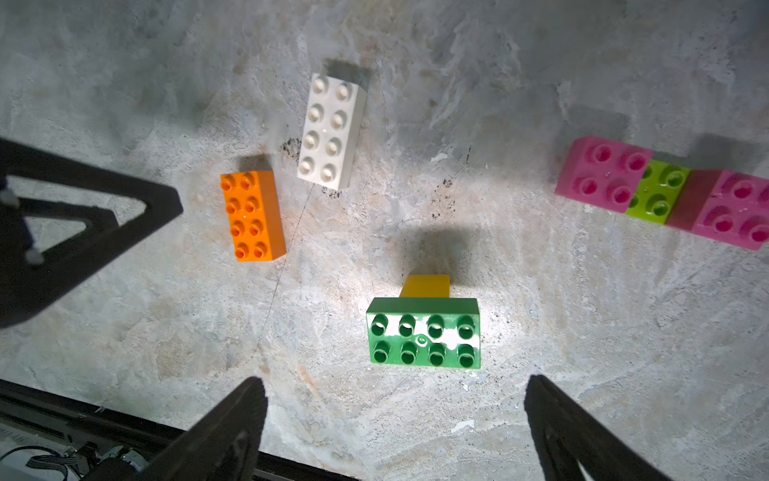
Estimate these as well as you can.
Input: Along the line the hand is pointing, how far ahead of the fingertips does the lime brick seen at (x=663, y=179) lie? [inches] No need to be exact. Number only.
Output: 4
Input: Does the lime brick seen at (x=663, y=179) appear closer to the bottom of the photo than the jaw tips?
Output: no
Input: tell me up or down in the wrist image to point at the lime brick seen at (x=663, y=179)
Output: up
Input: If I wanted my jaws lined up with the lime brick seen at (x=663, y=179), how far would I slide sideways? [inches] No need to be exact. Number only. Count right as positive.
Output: 6
